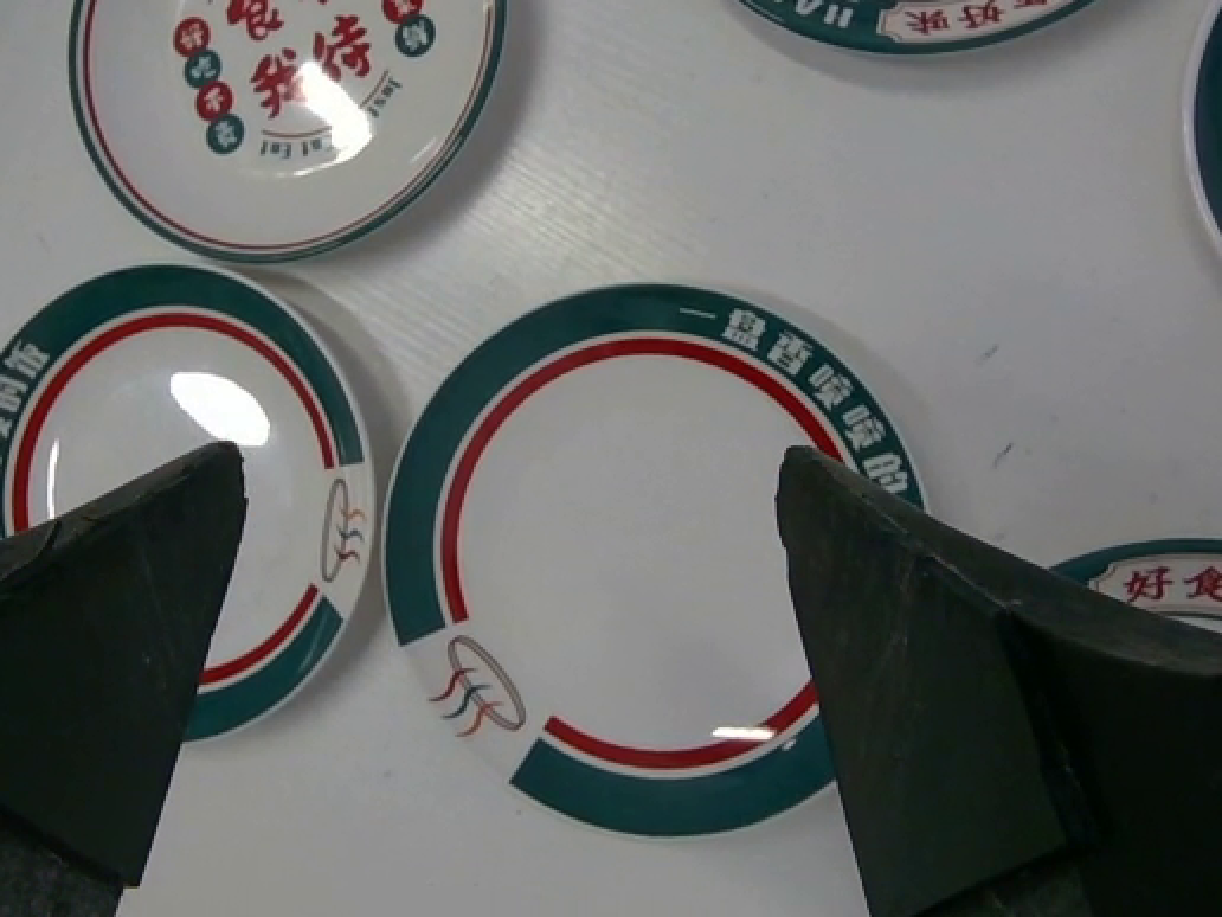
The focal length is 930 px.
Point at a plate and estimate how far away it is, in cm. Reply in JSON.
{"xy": [593, 610], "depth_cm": 35.1}
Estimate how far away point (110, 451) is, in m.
0.410
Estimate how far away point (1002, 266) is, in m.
0.331
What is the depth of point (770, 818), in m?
0.317
